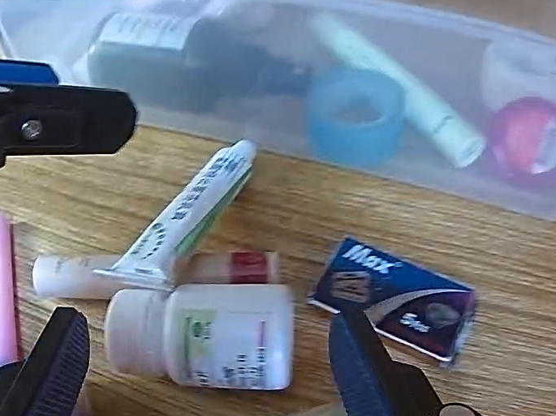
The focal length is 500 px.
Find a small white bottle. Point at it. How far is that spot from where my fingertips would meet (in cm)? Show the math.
Where the fingertips would meet: at (209, 333), depth ≈ 12.9 cm
Small white bottle: at (226, 336), depth ≈ 12.3 cm
Ahead = object depth − fingertip depth = 12.3 − 12.9 = -0.6 cm
Right of the fingertips ≈ 0.4 cm
Down from the fingertips ≈ -0.1 cm
Distance = √(ahead² + right² + down²) = √((-0.6)² + 0.4² + (-0.1)²) = 0.7 cm
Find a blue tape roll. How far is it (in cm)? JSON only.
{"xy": [352, 105], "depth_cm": 16.2}
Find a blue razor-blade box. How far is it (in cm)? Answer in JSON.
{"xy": [411, 303], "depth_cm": 14.0}
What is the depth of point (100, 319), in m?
0.16
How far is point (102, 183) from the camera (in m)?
0.21
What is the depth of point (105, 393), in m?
0.14
